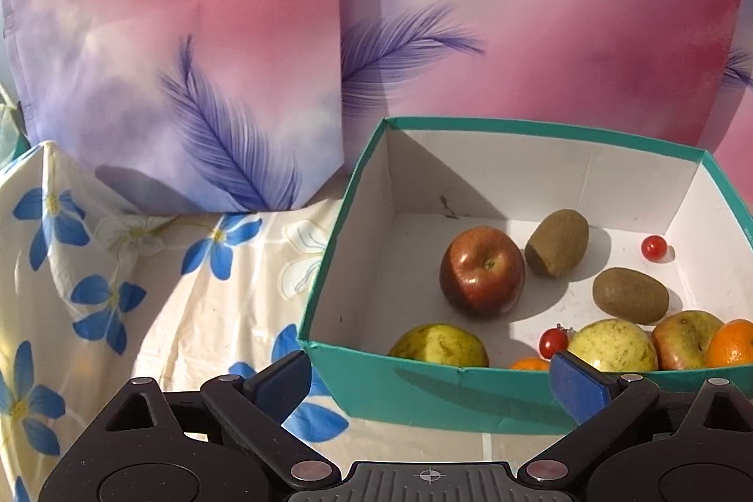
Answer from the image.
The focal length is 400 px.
The red apple @ (x=482, y=270) is approximately 6 cm in width.
The image puts the small cherry tomato @ (x=654, y=248) at a depth of 33 cm.
The estimated width of the kiwi @ (x=556, y=246) is 4 cm.
Comparing how far the yellow-green fruit @ (x=447, y=345) and the red apple @ (x=482, y=270) are from the camera, the nearer is the yellow-green fruit.
